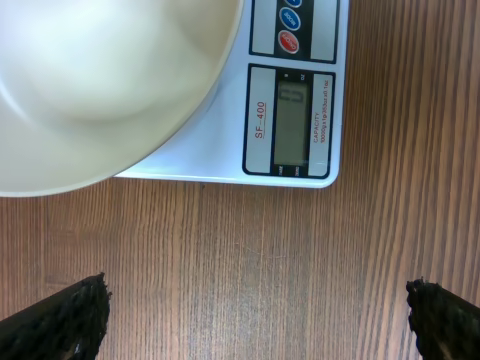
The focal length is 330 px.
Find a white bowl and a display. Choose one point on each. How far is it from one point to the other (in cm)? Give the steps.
White bowl: at (82, 76), depth ≈ 17.8 cm
Display: at (291, 116), depth ≈ 20.3 cm
Gap in the image plane ≈ 11.9 cm
Depth gap = 20.3 − 17.8 = 2.5 cm
Straight-line distance = √(gap in the image plane² + depth gap²) = √(11.9² + 2.5²) = 12.2 cm
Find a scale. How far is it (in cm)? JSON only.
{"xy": [258, 138], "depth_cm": 20.0}
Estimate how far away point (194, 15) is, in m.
0.174
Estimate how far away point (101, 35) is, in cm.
18.1
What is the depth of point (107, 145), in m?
0.151
